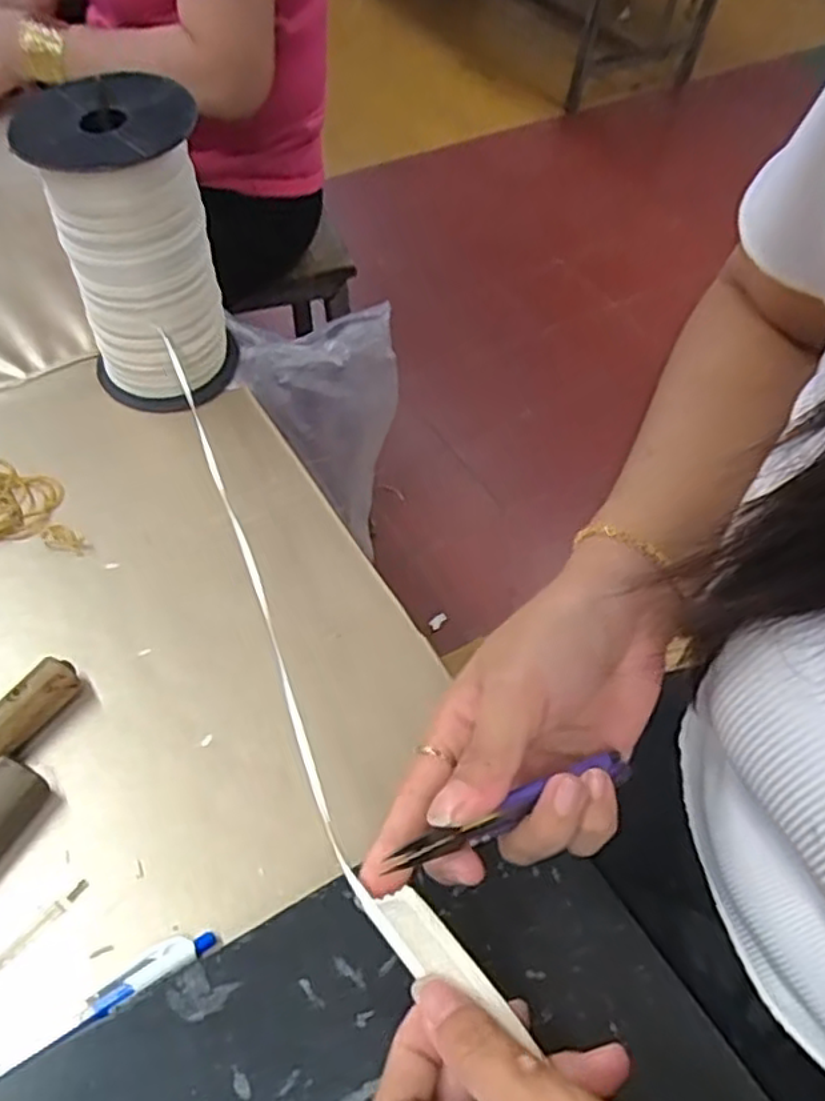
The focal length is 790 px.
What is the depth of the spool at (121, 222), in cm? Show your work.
Edges: (94, 77), (150, 411)
Physical size ≈ 20.7 cm
Size in pixels = √((150 − 94)² + (411 − 77)²) = 339 px
Depth = focal length × physical size ÷ size in pixels = 790 × 20.7 ÷ 339 = 48.2 cm
